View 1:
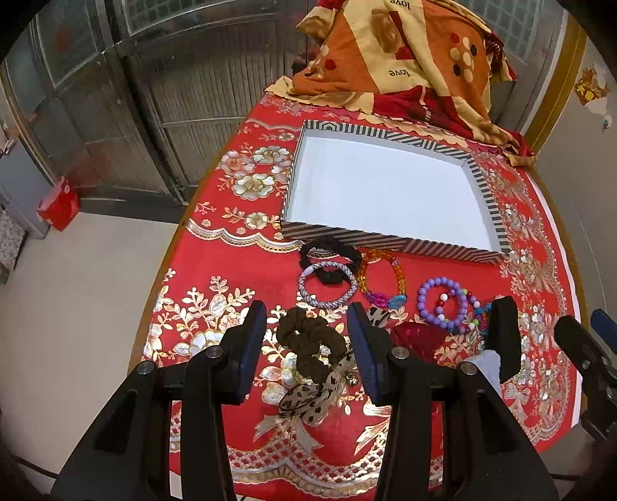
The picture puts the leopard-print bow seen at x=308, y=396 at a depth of 7 in.
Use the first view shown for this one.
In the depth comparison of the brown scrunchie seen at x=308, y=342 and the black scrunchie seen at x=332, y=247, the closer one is the brown scrunchie.
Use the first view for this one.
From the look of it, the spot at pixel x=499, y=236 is 11 in from the camera.
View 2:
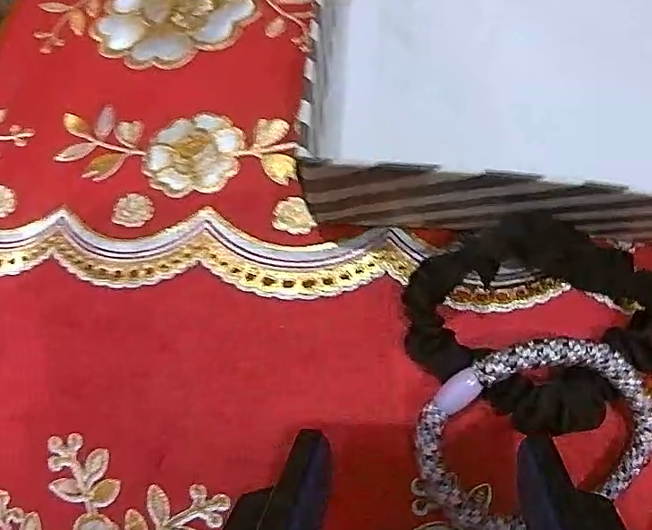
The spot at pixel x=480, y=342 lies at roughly 5 in from the camera.
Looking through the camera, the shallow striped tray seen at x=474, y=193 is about 5 in away.
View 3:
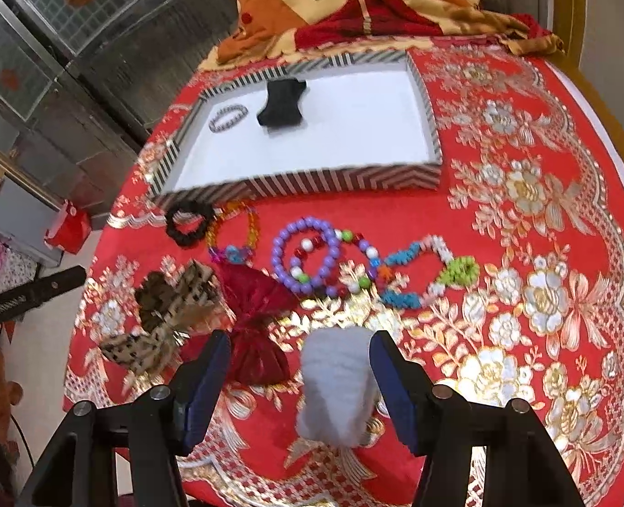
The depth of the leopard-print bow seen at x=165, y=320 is 9 in.
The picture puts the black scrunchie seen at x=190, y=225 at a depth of 12 in.
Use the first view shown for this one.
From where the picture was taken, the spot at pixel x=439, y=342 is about 9 in away.
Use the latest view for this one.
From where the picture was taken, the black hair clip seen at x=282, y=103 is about 12 in away.
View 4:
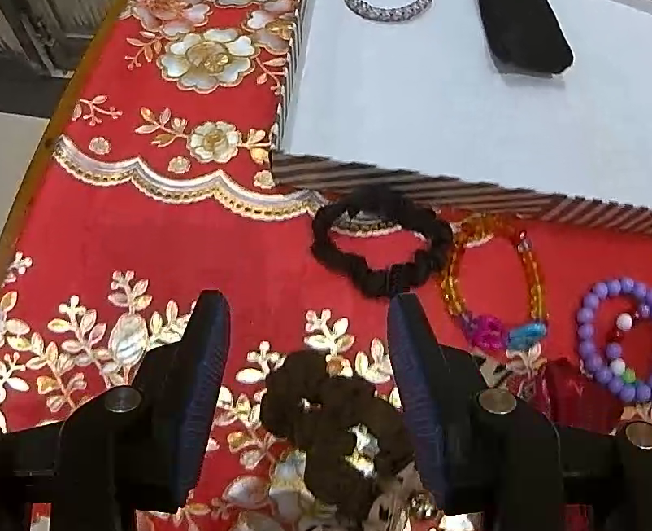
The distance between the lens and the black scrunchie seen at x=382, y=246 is 10 in.
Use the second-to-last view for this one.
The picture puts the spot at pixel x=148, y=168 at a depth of 16 in.
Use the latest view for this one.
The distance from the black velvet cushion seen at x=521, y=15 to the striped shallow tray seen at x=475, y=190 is 6 in.
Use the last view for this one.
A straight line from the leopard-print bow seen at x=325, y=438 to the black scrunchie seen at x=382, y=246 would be 4 in long.
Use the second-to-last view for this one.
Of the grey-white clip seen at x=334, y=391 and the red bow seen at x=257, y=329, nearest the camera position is the grey-white clip.
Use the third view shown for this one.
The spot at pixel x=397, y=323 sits 8 in from the camera.
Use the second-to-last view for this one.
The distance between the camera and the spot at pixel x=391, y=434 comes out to 7 in.
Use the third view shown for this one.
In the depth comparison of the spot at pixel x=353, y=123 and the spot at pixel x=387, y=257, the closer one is the spot at pixel x=387, y=257.
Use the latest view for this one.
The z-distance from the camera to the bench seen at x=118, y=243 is 10 in.
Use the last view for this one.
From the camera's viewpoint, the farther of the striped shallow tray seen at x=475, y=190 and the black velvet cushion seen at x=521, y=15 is the black velvet cushion.
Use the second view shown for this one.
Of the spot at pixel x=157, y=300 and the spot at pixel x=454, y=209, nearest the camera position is the spot at pixel x=454, y=209.
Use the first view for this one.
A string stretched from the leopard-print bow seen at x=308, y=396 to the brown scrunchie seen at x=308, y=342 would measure 2 in.
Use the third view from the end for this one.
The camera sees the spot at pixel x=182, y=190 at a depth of 6 in.
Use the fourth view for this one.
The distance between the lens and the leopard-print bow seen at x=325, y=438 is 8 in.
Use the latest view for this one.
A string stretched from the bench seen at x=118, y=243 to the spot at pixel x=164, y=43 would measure 6 in.
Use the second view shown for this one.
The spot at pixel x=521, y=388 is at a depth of 5 in.
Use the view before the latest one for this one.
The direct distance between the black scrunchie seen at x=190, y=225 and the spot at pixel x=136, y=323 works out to 5 in.
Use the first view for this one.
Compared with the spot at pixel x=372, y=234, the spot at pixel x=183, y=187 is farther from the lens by 40 in.
